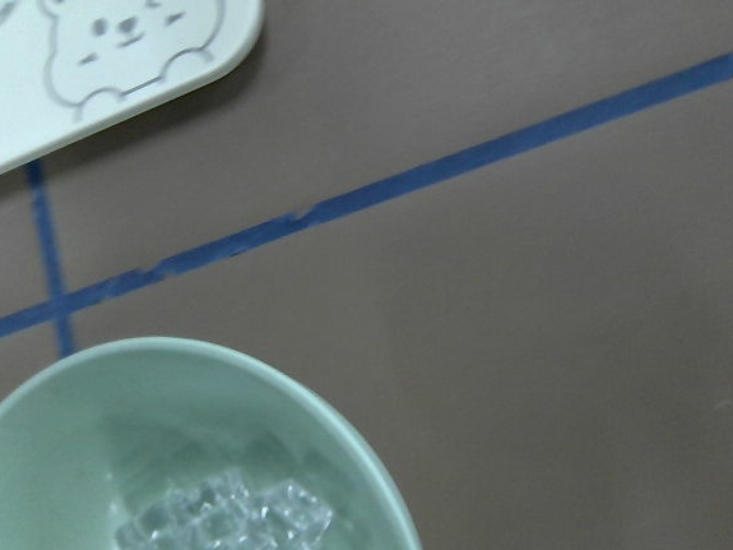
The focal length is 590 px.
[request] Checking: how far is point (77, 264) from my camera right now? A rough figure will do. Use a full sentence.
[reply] The z-distance from the camera to point (77, 264) is 30 centimetres.
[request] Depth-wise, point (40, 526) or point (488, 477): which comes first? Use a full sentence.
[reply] Looking at point (40, 526) and point (488, 477), the camera sits closer to point (40, 526).
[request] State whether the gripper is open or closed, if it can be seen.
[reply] No gripper is visible.
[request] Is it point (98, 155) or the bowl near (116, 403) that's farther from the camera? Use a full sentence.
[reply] Depth comparison of point (98, 155) and the bowl near (116, 403): the farther is point (98, 155).
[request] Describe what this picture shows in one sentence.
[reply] A pale green bowl holding clear, chunky pieces sits on a grey-brown surface marked with blue lines, near the corner of a white object with a cartoon animal drawn on it.
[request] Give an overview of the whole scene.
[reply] The view looks down on a grey-brown surface crossed by blue lines that meet on the left. A pale green round container with clear, shiny chunks inside is at the lower left, and a white object with a rounded corner and a cartoon animal drawing is at the upper left. The right side of the surface is mostly empty.
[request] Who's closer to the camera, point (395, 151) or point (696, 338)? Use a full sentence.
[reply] Of point (395, 151) and point (696, 338), the one in front from the camera's view is point (696, 338).
